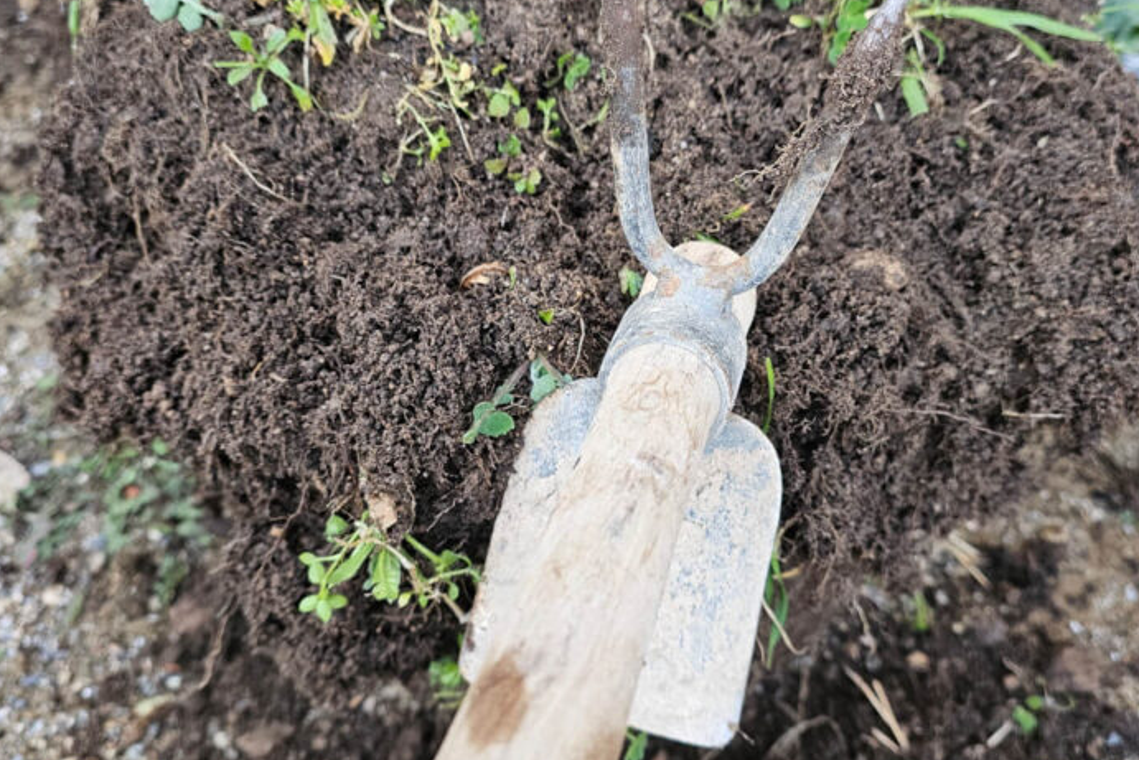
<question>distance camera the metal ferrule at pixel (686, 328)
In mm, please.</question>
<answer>Approximately 432 millimetres.</answer>
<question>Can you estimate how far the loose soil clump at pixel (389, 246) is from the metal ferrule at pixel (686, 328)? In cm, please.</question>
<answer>It comes to 12.1 centimetres.</answer>
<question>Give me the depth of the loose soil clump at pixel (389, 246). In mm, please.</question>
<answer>The camera is 485 millimetres from the loose soil clump at pixel (389, 246).</answer>
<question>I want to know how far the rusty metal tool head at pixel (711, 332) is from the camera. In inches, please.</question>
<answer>It's roughly 17.1 inches from the lens.</answer>
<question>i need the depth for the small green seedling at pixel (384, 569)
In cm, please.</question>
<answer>About 46.0 centimetres.</answer>
